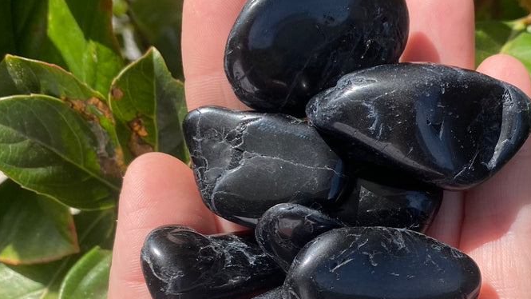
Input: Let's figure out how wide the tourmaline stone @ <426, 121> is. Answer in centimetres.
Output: 2.3 centimetres
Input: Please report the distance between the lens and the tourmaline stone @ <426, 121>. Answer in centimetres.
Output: 21.3 centimetres
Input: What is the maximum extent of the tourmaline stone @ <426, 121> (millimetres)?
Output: 44 millimetres
